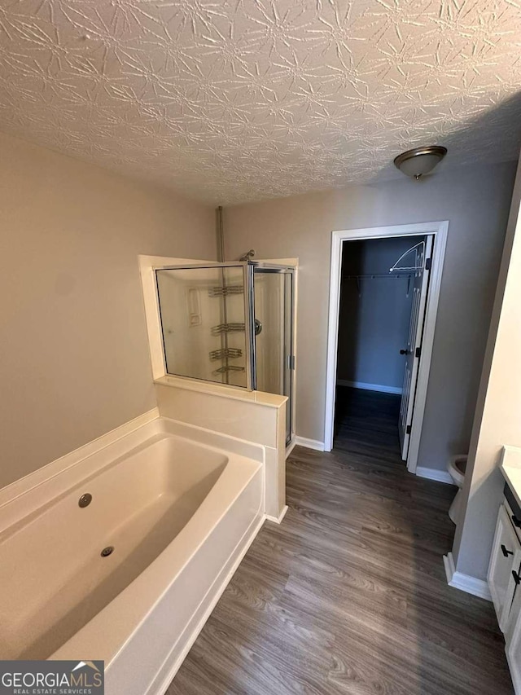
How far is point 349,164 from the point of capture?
1.76m

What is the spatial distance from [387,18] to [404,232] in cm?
154

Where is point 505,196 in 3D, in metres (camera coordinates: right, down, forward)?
(1.58, -0.97, 1.80)

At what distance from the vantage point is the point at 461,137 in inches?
56.9

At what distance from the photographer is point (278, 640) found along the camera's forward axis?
1337 millimetres

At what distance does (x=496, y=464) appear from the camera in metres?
1.35

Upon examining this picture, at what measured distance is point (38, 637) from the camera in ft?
4.21

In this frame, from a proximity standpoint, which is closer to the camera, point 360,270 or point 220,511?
point 220,511

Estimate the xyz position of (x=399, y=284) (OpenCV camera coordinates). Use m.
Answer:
(1.93, -0.87, 3.89)

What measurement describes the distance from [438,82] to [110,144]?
147 centimetres

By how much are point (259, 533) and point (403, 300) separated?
3.41 metres

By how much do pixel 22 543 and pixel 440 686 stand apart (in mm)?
2013

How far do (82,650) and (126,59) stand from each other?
1955 mm

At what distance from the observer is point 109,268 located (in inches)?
71.2

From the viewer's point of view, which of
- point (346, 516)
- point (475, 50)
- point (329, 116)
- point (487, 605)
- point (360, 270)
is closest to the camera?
point (475, 50)

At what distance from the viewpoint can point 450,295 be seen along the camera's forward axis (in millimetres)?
2057

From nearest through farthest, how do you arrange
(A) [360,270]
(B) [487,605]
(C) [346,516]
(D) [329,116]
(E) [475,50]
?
1. (E) [475,50]
2. (D) [329,116]
3. (B) [487,605]
4. (C) [346,516]
5. (A) [360,270]

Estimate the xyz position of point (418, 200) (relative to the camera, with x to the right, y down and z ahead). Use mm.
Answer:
(1150, -1064, 2031)

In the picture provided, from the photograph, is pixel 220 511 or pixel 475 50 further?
pixel 220 511

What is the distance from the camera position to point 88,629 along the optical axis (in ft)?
3.33

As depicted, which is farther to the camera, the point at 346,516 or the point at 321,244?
the point at 321,244

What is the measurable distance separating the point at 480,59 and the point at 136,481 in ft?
8.91

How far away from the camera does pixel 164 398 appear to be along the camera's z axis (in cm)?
226
